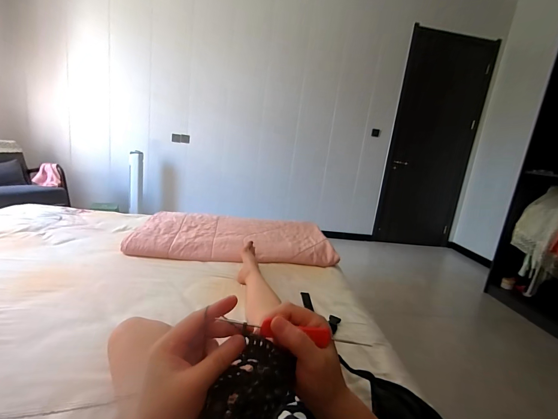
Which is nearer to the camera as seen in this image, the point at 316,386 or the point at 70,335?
the point at 316,386

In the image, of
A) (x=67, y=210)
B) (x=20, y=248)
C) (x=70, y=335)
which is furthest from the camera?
(x=67, y=210)

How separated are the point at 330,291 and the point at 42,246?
1.144m

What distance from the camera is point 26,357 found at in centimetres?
65.7

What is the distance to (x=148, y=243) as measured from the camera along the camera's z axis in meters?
1.181

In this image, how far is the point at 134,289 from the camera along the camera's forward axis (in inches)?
37.27

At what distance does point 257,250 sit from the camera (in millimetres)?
1276

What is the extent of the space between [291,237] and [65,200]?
2.065 m

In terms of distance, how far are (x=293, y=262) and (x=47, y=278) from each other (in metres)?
0.878

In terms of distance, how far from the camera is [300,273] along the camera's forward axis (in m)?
1.179

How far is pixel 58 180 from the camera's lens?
2340mm

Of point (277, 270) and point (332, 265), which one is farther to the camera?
point (332, 265)

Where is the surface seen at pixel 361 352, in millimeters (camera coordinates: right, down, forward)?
(227, 394, 788)

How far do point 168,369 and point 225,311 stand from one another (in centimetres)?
6.3

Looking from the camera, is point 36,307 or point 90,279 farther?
point 90,279

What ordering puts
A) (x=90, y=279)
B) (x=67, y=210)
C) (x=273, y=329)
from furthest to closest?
(x=67, y=210)
(x=90, y=279)
(x=273, y=329)

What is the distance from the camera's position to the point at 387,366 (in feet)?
2.465

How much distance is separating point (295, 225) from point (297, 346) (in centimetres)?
136.7

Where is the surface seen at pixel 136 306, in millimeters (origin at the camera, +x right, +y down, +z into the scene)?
(-436, 295, 871)

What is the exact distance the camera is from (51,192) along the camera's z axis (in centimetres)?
227.9

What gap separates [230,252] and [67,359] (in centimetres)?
66.5

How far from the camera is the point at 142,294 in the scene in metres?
0.927

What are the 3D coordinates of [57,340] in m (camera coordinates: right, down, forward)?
(-0.556, 0.327, 0.713)
